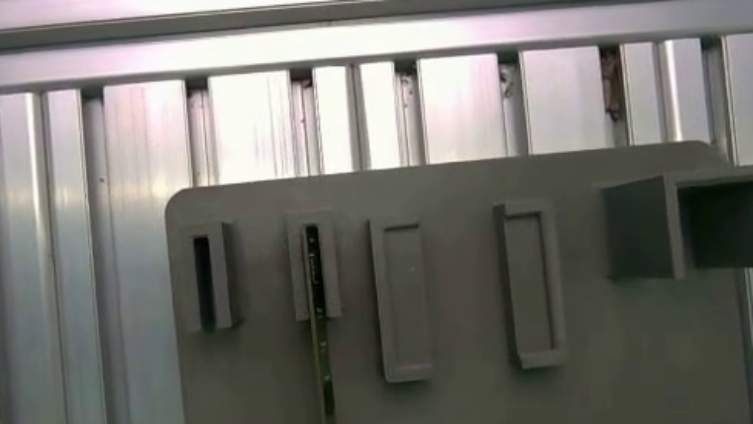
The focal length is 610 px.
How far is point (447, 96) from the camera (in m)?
0.23
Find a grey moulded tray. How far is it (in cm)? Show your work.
Position in the image: (507, 344)
Endpoints: (185, 406), (747, 357)
Span in the image = √((747 − 185)² + (406 − 357)²) = 564 px
True span ≈ 20.8 cm
Depth = focal length × true span / span in the image = 610 × 20.8 / 564 = 22.5 cm
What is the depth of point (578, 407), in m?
0.22
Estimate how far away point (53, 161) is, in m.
0.23
